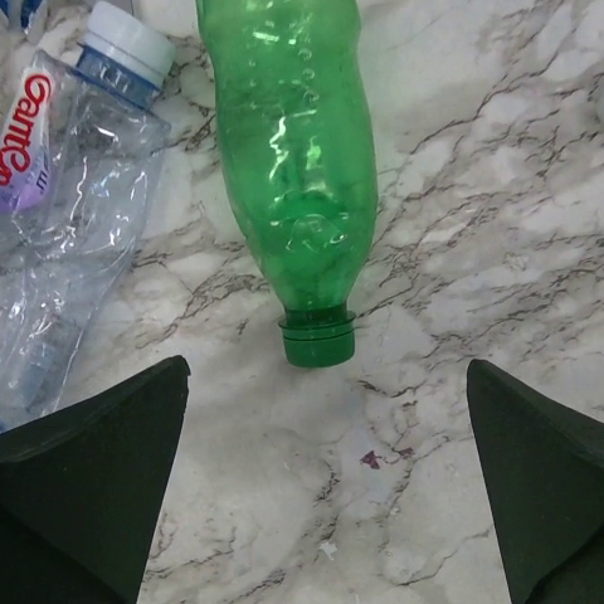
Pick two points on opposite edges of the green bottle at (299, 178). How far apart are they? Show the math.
Real size: about 5.7 cm
Edge pixels: (226, 187), (375, 170)
Size in pixels = sqrt((375 - 226)^2 + (187 - 170)^2) = 150 px
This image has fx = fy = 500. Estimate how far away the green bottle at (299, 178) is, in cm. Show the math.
Distance from the camera = focal length * real size / size in pixels = 500 * 5.7 / 150 = 19.0 cm
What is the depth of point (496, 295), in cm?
23.2
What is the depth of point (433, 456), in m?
0.231
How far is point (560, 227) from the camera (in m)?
0.233
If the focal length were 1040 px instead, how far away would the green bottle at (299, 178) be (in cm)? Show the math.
Distance from the camera = focal length * real size / size in pixels = 1040 * 5.7 / 150 = 39.5 cm
